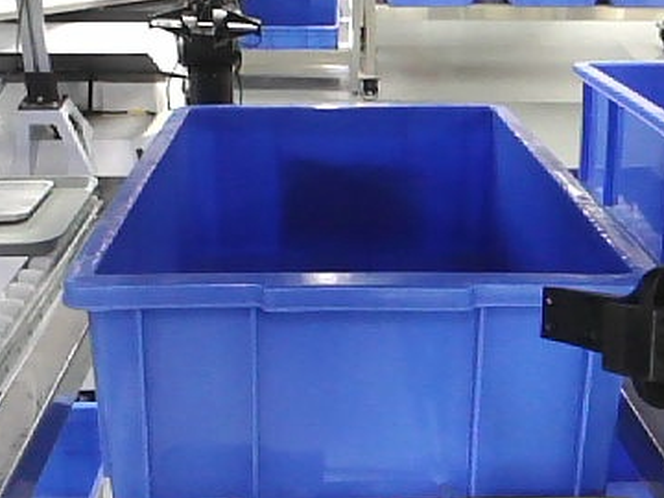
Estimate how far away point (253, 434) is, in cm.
56.4
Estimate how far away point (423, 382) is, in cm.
55.9
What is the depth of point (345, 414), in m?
0.565
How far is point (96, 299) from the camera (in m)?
0.518
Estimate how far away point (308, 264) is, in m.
0.992
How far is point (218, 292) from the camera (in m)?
0.522
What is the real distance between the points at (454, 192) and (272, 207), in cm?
20.0
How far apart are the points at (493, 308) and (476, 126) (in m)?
0.469
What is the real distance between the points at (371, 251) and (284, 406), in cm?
44.4
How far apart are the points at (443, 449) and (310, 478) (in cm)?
8.6
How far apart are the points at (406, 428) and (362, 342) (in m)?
0.066
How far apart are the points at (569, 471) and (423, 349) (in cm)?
12.9
